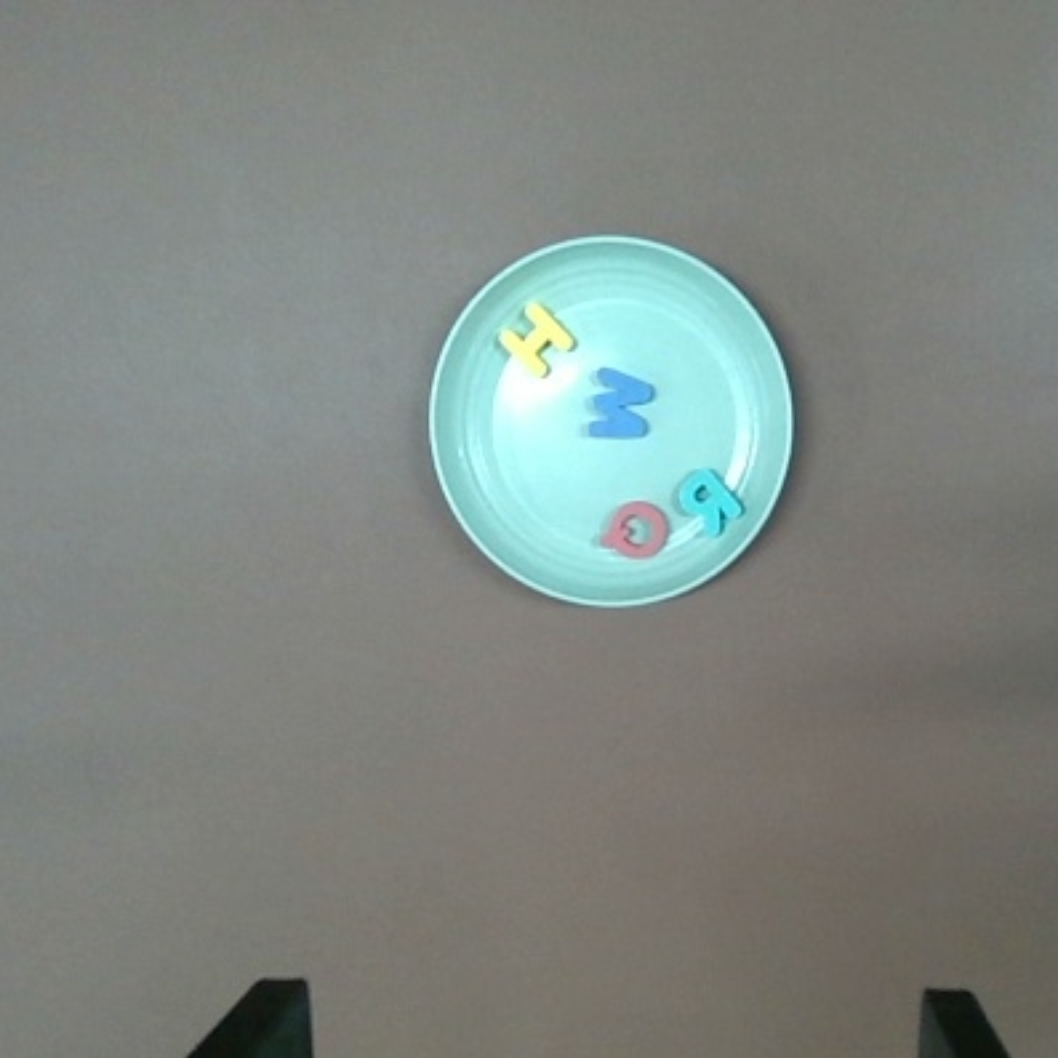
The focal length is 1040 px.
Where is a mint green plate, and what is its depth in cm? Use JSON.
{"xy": [515, 475], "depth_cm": 59.1}
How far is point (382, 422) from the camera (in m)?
0.59
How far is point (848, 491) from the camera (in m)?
0.60
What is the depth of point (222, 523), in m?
0.60
